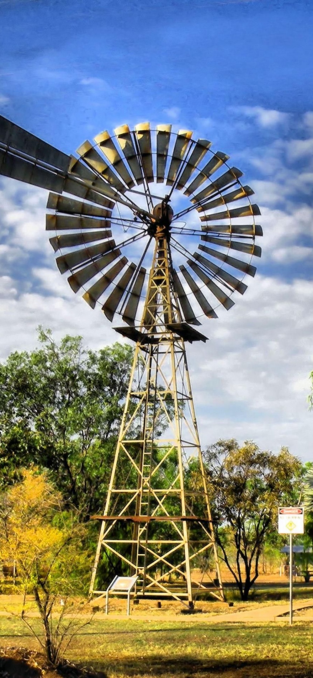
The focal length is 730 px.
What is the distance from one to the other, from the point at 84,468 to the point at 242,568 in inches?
1618

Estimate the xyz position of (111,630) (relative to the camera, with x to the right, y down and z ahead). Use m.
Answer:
(-0.96, 6.28, 15.74)

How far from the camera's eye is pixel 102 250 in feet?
84.1

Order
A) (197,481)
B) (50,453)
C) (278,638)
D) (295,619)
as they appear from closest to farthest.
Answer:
(278,638)
(295,619)
(197,481)
(50,453)

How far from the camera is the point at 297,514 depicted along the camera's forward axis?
16031 millimetres

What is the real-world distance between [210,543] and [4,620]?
8.13 meters

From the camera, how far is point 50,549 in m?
14.7

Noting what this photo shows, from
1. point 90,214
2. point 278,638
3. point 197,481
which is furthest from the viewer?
point 197,481

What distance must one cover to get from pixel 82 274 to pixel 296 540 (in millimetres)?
22846

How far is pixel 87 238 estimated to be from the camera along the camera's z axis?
24922mm

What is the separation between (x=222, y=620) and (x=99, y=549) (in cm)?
671

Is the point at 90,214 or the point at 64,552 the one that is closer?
the point at 64,552

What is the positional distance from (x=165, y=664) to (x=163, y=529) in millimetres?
24581

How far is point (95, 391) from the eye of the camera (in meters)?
38.6

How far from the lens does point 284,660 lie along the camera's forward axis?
37.4 feet

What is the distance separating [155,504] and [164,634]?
2003 cm

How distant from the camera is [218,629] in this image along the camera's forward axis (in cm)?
1591

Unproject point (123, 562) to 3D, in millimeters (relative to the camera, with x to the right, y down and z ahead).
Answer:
(-1471, 9831, 32156)

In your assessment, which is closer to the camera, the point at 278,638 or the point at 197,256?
the point at 278,638

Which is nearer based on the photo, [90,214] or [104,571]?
[90,214]

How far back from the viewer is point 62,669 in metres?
10.1

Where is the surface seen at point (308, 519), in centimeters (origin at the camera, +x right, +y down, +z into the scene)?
(617, 734, 2973)

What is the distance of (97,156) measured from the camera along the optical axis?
24250mm
